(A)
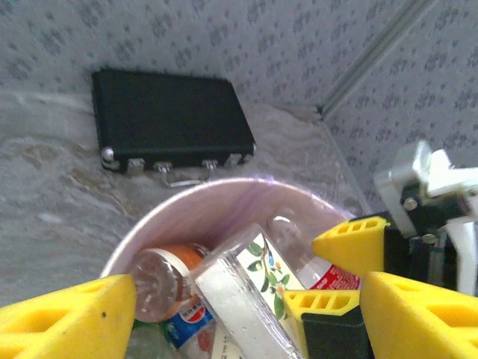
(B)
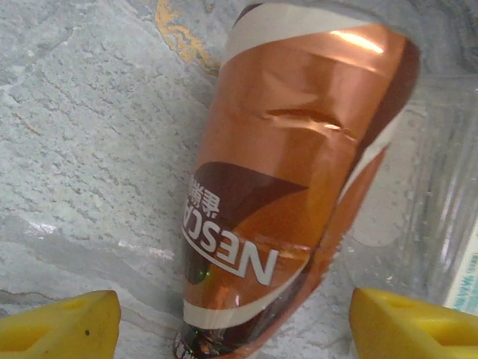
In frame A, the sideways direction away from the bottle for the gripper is right.
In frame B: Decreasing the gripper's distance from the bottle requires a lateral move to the right.
